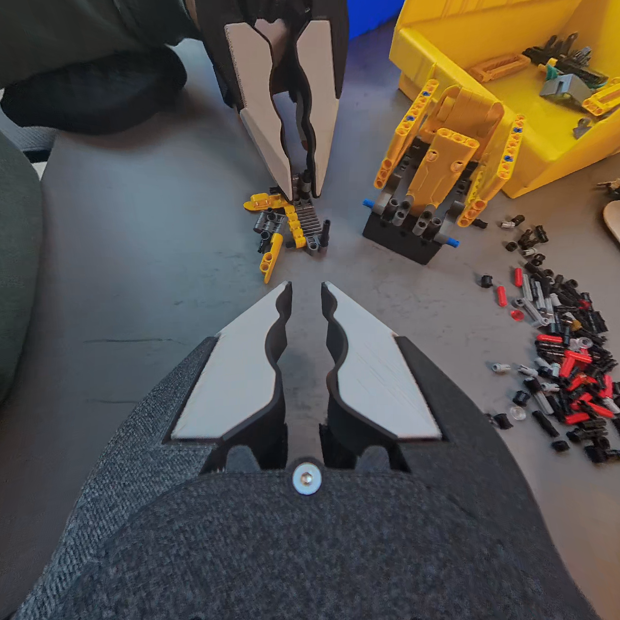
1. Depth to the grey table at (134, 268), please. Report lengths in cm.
18.7cm
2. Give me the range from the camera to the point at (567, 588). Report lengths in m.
0.042m
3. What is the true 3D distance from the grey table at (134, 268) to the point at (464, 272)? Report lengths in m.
0.251m
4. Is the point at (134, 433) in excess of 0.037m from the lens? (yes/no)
yes
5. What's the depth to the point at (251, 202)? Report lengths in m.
0.213m
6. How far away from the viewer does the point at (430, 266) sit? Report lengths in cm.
20.8cm
